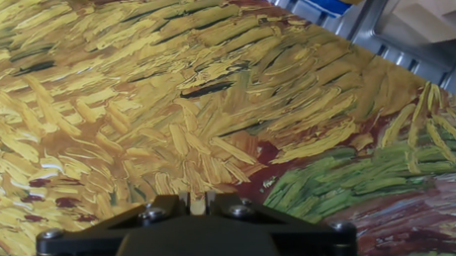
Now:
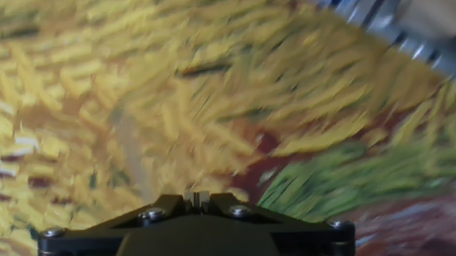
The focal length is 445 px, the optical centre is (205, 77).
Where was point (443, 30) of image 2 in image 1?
[422, 39]
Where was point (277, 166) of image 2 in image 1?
[277, 174]
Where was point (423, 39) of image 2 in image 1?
[402, 49]
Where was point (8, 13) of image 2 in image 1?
[24, 48]
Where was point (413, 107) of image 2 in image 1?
[397, 111]
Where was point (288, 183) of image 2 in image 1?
[287, 188]
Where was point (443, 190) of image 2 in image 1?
[425, 186]
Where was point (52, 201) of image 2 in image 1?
[79, 219]
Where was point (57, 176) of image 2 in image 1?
[81, 196]
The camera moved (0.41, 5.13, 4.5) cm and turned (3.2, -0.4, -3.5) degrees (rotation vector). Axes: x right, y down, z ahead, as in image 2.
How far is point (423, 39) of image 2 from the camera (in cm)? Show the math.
Same point in image 1: (402, 49)
Lens distortion: small
Corrected for the turn = (402, 49) rotated by (-3.2, 0.4, 3.5) degrees = (406, 86)
Disparity in y = 86 - 39 = 47 px
Pixels from centre = 86 - 77 = 9 px
Depth = (focal length * move down - pixels from centre * move ahead) / disparity = (445 * 5.13 - 9 * 4.5) / 47 = (2282.85 - 40.5) / 47 = 2242.35 / 47 = 47.7 cm
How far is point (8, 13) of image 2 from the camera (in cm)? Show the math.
Same point in image 1: (24, 48)
Lens distortion: small
Corrected for the turn = (24, 48) rotated by (-3.2, 0.4, 3.5) degrees = (29, 62)
Disparity in y = 62 - 13 = 49 px
Pixels from centre = 62 - 77 = -15 px
Depth = (focal length * move down - pixels from centre * move ahead) / disparity = (445 * 5.13 - (-15) * 4.5) / 49 = (2282.85 - (-67.5)) / 49 = 2350.35 / 49 = 48.0 cm
